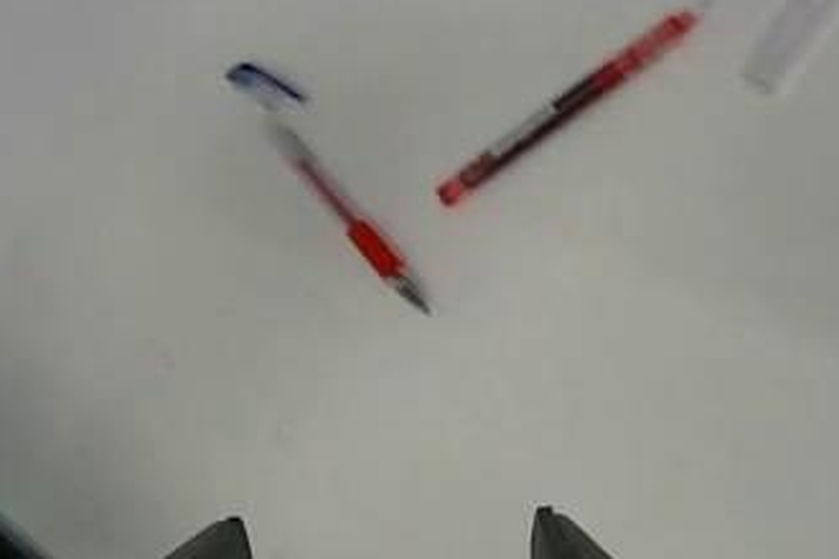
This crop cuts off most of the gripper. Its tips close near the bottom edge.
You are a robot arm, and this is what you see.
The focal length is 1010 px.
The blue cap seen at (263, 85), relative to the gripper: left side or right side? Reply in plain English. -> From what I can see, left.
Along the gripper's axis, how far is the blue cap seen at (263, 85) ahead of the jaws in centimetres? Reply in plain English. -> Estimated 33.4 cm.
